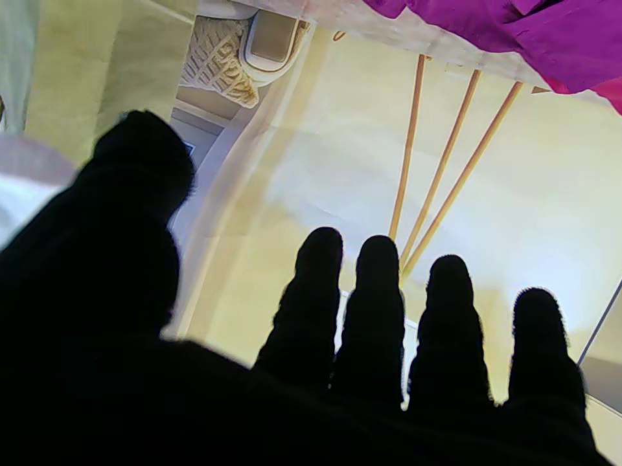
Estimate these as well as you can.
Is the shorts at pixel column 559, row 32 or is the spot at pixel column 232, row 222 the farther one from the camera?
the spot at pixel column 232, row 222
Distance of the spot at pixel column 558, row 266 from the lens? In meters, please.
0.486 m
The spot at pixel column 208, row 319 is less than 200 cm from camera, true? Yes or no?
yes
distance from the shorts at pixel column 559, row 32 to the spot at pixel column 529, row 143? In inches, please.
11.3 in
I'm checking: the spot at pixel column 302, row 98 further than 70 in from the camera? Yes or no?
no
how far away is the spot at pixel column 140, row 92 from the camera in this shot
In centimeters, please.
32.5 cm
